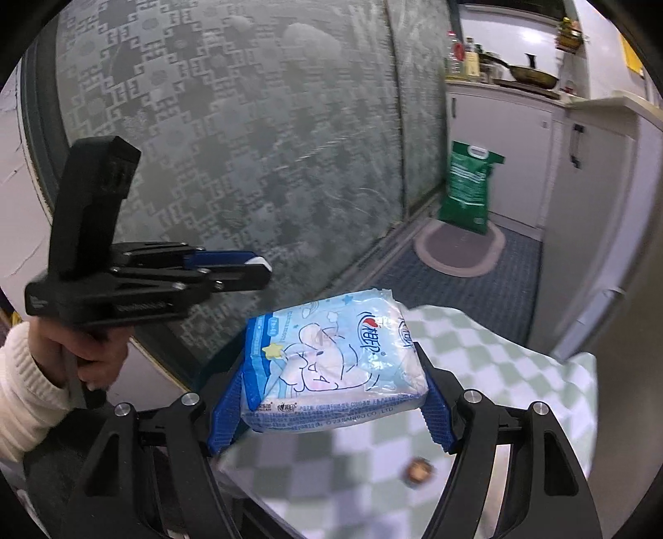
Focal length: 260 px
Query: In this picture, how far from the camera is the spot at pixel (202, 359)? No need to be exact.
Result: 20 inches
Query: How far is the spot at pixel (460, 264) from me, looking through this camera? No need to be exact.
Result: 37 inches
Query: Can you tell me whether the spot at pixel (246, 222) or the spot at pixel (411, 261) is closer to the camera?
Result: The spot at pixel (246, 222)
